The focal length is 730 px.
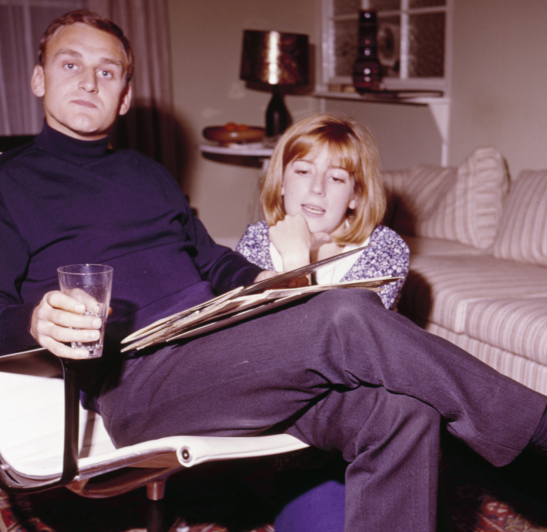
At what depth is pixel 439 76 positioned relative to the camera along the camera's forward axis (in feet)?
13.1

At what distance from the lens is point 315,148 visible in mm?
1706

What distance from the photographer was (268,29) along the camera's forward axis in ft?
16.2

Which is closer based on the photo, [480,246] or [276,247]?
[276,247]

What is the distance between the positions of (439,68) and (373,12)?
0.49 m

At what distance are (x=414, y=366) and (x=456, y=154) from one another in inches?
113

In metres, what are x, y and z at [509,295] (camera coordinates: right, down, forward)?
(0.75, 0.09, 2.32)

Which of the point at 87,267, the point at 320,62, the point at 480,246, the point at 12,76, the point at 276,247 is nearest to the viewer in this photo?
the point at 87,267

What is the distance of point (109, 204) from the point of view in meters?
1.48

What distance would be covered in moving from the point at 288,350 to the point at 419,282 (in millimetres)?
1591

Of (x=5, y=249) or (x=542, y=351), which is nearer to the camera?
(x=5, y=249)

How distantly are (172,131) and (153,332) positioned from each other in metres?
3.72

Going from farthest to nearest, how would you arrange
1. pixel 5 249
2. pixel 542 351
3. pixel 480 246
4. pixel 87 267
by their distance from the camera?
1. pixel 480 246
2. pixel 542 351
3. pixel 5 249
4. pixel 87 267

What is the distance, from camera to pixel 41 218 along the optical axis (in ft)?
4.57

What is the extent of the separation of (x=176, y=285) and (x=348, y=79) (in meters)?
3.59

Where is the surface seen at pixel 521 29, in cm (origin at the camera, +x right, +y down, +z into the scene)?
(110, -105, 329)

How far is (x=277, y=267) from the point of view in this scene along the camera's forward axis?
178cm

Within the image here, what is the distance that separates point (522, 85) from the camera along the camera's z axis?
331cm

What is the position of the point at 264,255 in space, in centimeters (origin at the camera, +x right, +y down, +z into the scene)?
(-2, -2, 181)

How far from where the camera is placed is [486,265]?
271 cm

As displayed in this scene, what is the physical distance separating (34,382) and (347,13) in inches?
155

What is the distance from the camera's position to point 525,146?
10.9 ft

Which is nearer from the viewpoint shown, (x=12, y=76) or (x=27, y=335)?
(x=27, y=335)
